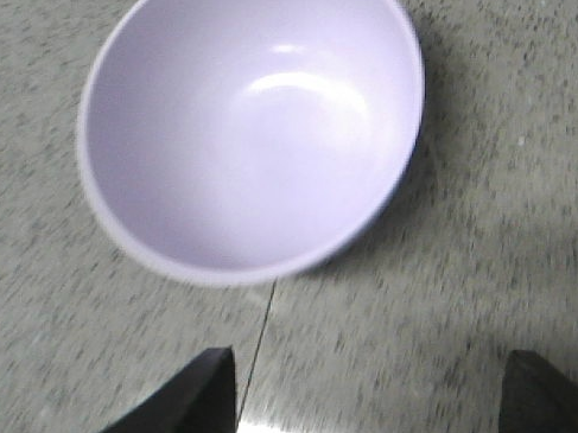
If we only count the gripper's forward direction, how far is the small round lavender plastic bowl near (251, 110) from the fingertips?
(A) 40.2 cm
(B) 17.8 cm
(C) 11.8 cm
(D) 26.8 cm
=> B
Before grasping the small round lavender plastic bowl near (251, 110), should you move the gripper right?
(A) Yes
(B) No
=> B
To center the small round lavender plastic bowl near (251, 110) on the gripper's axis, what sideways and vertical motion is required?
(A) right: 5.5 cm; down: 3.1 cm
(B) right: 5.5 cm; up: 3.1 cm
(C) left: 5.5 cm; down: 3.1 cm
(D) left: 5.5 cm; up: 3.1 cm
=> D
